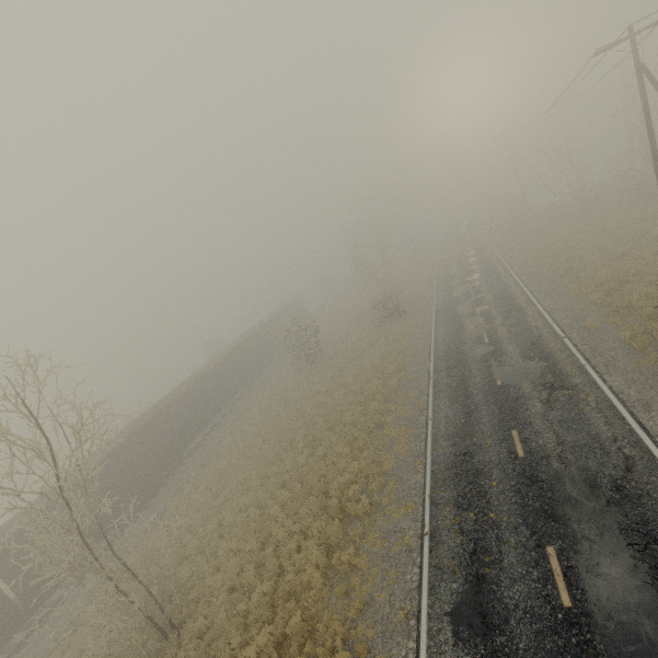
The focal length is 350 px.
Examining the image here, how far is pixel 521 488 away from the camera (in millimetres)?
11798

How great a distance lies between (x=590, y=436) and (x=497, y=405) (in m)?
4.03

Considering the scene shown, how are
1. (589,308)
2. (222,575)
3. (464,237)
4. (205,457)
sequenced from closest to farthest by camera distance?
1. (222,575)
2. (589,308)
3. (205,457)
4. (464,237)

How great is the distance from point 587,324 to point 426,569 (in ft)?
50.6

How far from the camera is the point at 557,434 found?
516 inches

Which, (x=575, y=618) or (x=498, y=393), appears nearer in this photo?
(x=575, y=618)

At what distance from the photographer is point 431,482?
556 inches

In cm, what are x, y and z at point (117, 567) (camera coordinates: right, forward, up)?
(-743, 1226, -838)

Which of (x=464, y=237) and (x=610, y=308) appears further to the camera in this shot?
(x=464, y=237)

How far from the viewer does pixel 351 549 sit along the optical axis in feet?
41.2

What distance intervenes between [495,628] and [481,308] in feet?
72.4

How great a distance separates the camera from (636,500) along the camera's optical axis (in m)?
9.84

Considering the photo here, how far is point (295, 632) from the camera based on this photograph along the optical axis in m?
10.9

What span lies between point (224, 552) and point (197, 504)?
6.44 m

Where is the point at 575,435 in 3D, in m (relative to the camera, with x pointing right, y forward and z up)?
(8.79, 12.71, -3.81)

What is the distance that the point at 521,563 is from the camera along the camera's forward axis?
32.1 ft

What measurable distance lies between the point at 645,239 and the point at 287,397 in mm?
28613

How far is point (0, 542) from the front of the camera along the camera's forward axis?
1704cm

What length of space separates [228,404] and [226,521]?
19.6 metres

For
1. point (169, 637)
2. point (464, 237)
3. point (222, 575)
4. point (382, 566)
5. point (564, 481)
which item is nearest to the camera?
point (564, 481)

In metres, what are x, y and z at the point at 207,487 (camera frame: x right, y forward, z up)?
(-8.07, 23.13, -10.50)

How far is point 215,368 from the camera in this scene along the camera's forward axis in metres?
33.9

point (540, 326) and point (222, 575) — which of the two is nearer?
point (222, 575)
